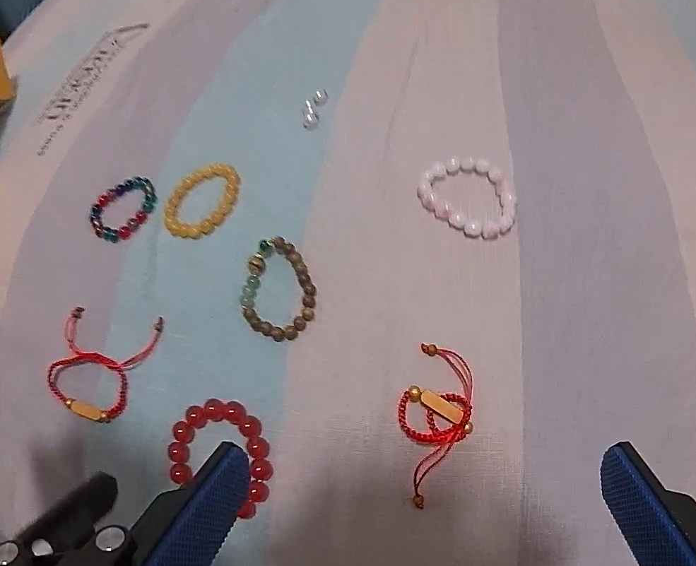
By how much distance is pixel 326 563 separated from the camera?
8.50 inches

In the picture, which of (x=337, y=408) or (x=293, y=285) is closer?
(x=337, y=408)

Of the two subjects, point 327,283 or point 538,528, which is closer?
point 538,528

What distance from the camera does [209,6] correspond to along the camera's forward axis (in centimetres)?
50.1

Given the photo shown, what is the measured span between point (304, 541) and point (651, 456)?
0.23 metres

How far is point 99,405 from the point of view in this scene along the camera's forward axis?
266 mm

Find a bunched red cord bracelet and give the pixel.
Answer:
(437, 415)

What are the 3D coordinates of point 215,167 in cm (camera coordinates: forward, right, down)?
(34.1, -11.1, -9.6)

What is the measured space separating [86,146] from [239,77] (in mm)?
176

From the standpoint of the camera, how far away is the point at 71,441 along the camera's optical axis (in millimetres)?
257

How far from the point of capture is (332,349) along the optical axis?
0.878 feet

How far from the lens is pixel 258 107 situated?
1.229 feet

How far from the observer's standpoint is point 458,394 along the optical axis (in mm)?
248

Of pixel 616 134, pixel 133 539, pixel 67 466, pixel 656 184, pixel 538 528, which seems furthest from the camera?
pixel 616 134

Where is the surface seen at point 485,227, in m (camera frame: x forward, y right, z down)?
(0.287, 0.093, -0.039)

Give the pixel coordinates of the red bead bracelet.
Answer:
(220, 433)

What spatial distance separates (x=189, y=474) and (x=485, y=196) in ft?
0.92

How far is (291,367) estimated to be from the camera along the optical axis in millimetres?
266

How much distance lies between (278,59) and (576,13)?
394 mm
